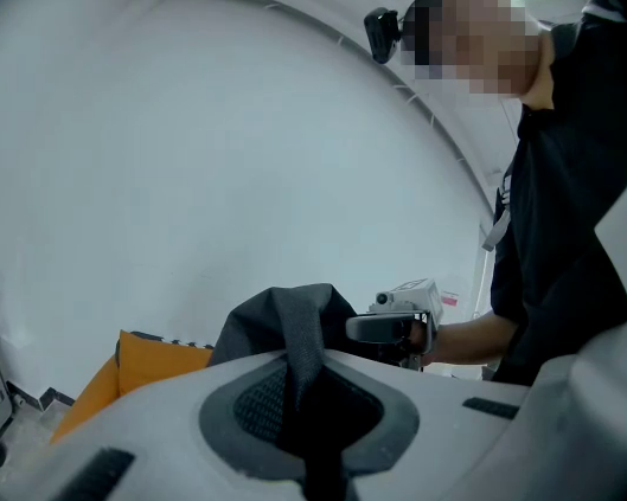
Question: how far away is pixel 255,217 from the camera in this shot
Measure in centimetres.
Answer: It's roughly 71.8 centimetres from the lens.

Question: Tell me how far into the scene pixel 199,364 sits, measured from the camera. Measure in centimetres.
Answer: I'd estimate 49.7 centimetres.

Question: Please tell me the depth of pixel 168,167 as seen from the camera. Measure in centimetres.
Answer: Around 54.4 centimetres.

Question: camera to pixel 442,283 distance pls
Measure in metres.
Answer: I'd estimate 1.371 metres.

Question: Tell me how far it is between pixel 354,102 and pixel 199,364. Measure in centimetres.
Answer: About 158.4 centimetres apart.

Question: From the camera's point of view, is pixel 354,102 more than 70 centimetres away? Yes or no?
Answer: yes

